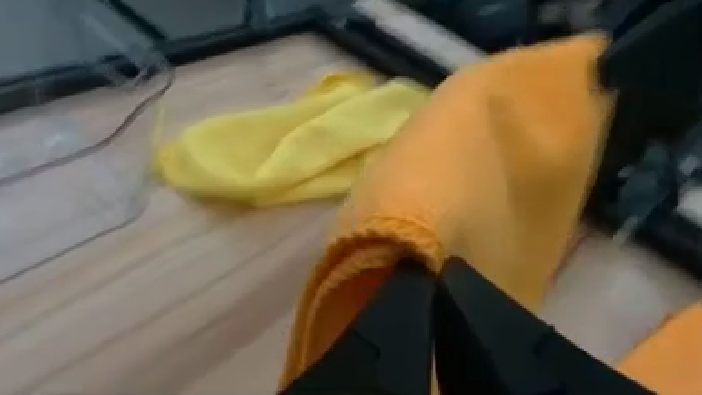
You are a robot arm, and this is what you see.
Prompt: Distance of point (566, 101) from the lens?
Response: I'd say 15.9 centimeters.

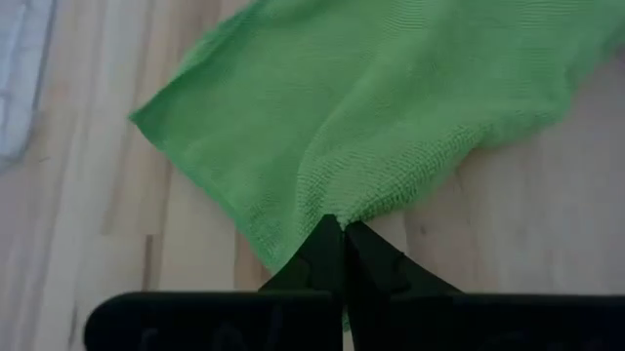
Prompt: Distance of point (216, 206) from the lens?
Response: I'd say 17.6 centimeters.

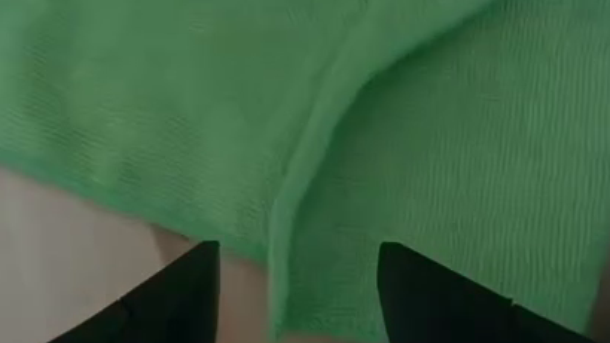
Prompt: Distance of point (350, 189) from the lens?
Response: I'd say 14.7 centimeters.

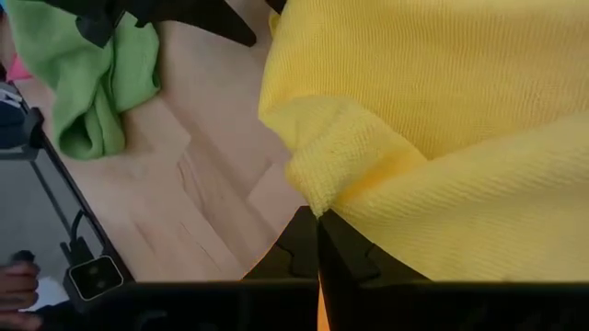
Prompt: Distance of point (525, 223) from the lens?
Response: I'd say 14.0 centimeters.

